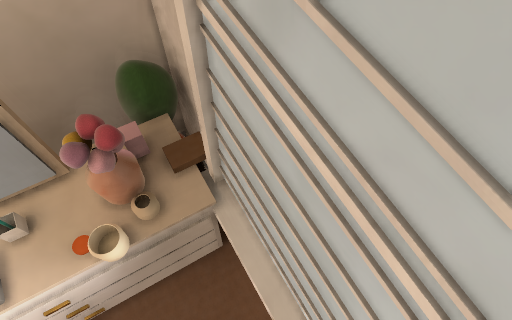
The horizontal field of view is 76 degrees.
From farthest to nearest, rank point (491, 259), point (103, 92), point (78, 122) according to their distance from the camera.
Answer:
point (103, 92) > point (78, 122) > point (491, 259)

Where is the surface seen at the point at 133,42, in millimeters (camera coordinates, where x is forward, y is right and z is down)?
(1579, -589, -565)

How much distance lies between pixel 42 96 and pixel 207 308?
1.407 meters

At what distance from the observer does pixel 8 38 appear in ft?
4.199

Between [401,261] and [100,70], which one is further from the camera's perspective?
[100,70]

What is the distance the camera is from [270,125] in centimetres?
62.4

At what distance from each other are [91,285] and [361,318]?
45.73 inches

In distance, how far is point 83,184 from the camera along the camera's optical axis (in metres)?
1.392

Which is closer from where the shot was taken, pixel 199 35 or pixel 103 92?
pixel 199 35

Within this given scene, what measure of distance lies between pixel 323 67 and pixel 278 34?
0.103 meters

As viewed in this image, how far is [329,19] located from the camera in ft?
1.128

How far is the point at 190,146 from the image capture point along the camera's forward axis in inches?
56.70

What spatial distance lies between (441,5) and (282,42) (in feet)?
0.831

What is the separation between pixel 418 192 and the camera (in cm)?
34.9

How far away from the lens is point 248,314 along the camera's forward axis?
1.880 m

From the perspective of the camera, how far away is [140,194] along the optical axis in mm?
1297

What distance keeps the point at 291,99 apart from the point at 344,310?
49.9 centimetres

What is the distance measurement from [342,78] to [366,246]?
0.903ft

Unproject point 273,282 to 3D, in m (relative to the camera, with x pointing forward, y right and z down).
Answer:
(1.284, 0.068, 0.479)

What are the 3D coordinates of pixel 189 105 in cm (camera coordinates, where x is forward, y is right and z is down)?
(178.6, -36.2, -29.6)

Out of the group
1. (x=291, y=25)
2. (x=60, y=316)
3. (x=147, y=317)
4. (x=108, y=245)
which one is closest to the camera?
(x=291, y=25)

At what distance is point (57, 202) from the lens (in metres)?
1.350

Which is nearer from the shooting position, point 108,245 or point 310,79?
point 310,79
